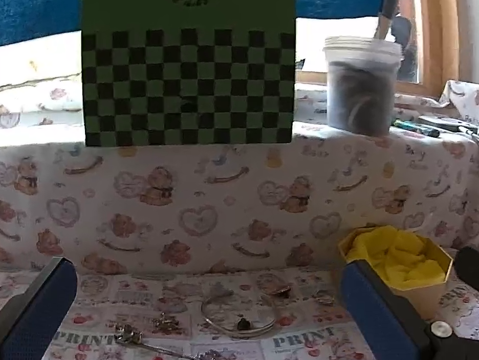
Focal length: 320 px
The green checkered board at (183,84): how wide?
I'd say 9 cm.
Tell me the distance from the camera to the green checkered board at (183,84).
I'd say 24 cm.
